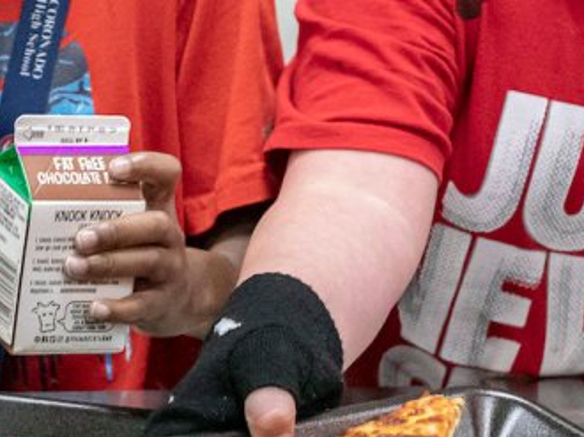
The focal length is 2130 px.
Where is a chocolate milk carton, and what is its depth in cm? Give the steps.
Pixel: (46, 232)
Edges: (32, 354), (68, 115)
Size in pixels = √((68 - 32)² + (354 - 115)²) = 242 px
Real size ≈ 10.2 cm
Distance from the camera = focal length · real size / size in pixels = 2130 · 10.2 / 242 = 89.8 cm
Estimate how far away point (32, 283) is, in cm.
91.0
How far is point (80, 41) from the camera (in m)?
1.115
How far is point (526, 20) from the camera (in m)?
1.054
